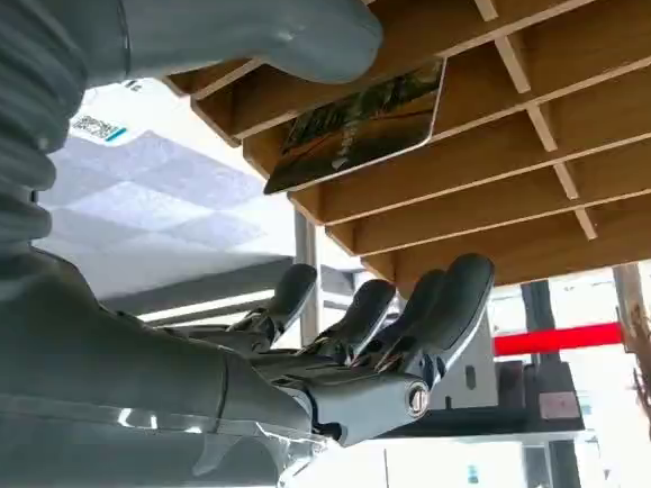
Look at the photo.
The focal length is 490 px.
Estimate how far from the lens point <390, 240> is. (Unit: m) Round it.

0.22 m or so.

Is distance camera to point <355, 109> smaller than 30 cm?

Yes

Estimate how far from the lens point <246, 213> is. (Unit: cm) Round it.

Around 262 cm.

